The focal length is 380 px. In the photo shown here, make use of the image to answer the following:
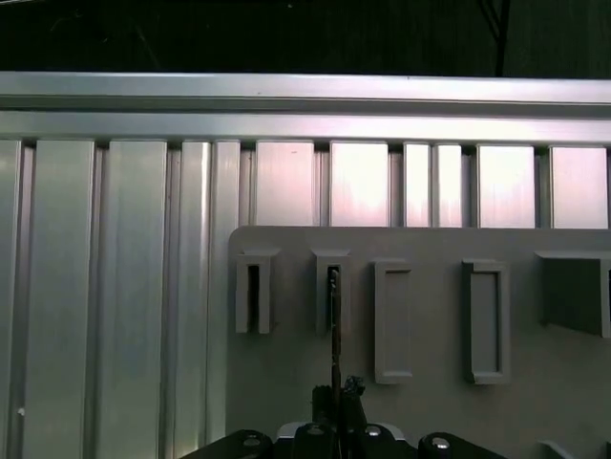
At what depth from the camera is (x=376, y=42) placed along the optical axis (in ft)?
3.338

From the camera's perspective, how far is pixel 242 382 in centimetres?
19.0

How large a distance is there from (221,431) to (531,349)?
0.165 metres

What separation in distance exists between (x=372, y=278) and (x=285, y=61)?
958 millimetres

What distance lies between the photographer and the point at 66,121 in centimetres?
19.9

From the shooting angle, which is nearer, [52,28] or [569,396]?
[569,396]

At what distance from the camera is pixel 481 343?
0.600 feet

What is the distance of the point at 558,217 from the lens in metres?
0.201

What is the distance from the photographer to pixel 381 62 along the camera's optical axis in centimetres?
101.4

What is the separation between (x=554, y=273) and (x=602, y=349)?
0.169 ft

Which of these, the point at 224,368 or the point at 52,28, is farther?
the point at 52,28

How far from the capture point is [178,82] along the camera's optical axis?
0.659ft

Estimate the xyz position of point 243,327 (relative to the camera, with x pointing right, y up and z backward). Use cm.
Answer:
(-2.7, -4.2, -17.1)

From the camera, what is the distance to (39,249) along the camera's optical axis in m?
0.197

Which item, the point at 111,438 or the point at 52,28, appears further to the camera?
the point at 52,28

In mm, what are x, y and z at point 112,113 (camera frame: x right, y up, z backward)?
(-103, 65, -201)

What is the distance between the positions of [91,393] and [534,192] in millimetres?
257

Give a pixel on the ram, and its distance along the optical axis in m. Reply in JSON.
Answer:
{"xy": [335, 326], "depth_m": 0.167}
